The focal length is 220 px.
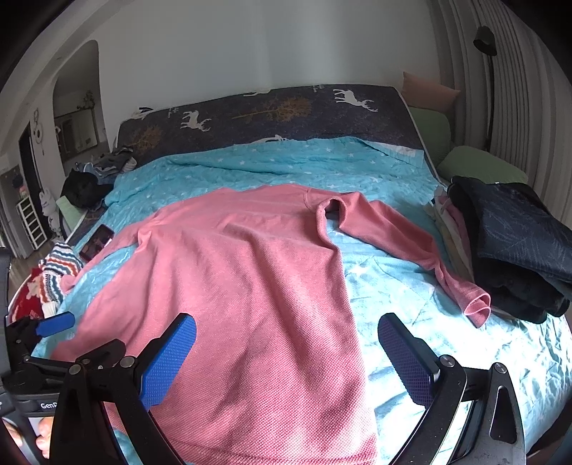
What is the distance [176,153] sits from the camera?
1.086 meters

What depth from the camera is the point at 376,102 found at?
97.6 centimetres

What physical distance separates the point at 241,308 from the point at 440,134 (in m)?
1.444

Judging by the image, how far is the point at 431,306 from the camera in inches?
8.26

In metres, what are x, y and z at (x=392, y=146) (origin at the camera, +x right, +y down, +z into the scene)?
(0.499, -0.496, 0.874)

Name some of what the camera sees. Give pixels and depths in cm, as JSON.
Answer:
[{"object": "turquoise bedspread", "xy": [390, 286], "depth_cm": 23.9}]

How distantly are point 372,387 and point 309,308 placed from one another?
0.319 feet

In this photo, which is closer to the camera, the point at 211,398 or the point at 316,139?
the point at 211,398

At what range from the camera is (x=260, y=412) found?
0.126 metres

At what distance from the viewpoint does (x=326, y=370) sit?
15.0 cm

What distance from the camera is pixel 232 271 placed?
0.270m

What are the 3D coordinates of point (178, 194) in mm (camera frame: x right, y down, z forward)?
(-341, -179, 620)

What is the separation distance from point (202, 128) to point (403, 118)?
1164 millimetres

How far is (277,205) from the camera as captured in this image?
1.405 feet

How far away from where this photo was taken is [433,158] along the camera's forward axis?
97.0 cm

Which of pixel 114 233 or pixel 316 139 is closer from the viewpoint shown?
pixel 114 233

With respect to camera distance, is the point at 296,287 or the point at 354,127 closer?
the point at 296,287

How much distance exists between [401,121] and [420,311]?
1.161 metres
